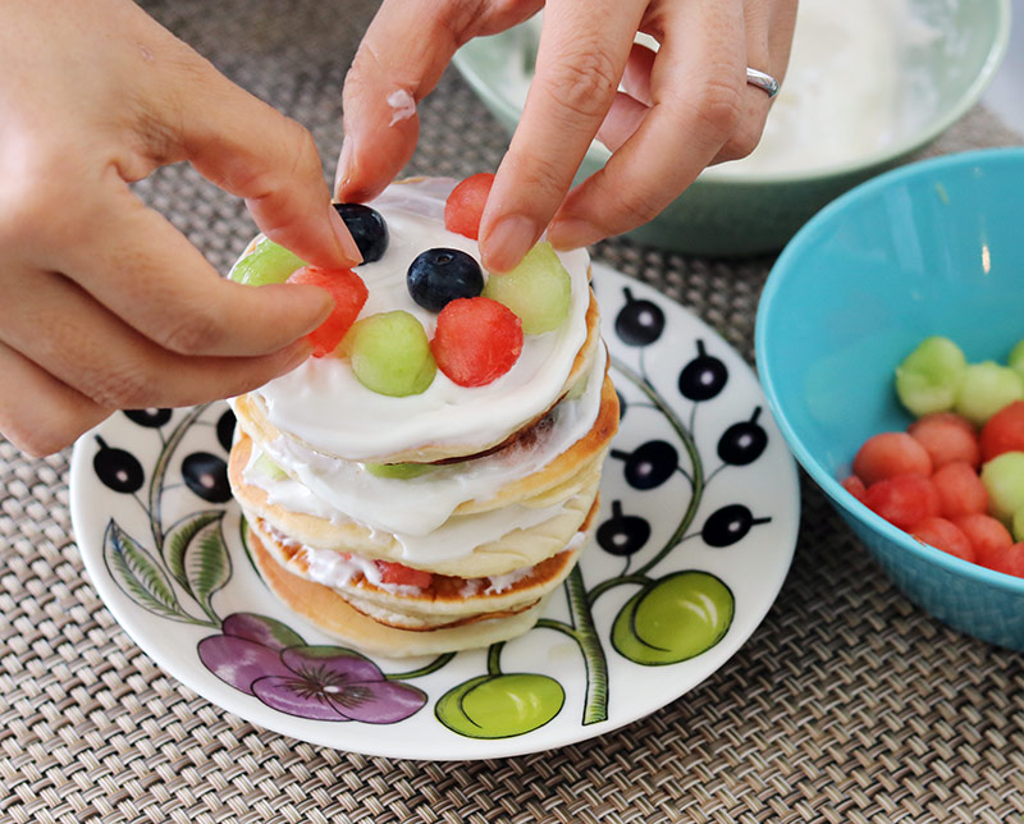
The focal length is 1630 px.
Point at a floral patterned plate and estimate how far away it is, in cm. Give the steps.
Pixel: (497, 695)
Endpoints: (113, 613), (794, 521)
Span in the image = √((794 - 113)² + (613 - 521)²) = 687 px
Real span ≈ 19.7 cm
Distance = focal length × real span / span in the image = 1630 × 19.7 / 687 = 46.7 cm
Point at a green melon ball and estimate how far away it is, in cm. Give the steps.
Pixel: (534, 291)
Endpoints: (528, 252), (543, 332)
Span in the image = √((543 - 528)² + (332 - 252)²) = 81 px
Real span ≈ 2.0 cm
Distance = focal length × real span / span in the image = 1630 × 2.0 / 81 = 40.2 cm
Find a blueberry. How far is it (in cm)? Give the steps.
Pixel: (443, 278)
Endpoints: (407, 283), (483, 273)
Span in the image = √((483 - 407)² + (283 - 273)²) = 77 px
Real span ≈ 1.9 cm
Distance = focal length × real span / span in the image = 1630 × 1.9 / 77 = 40.2 cm
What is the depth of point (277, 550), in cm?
45.8
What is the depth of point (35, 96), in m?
0.322
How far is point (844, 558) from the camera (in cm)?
50.4
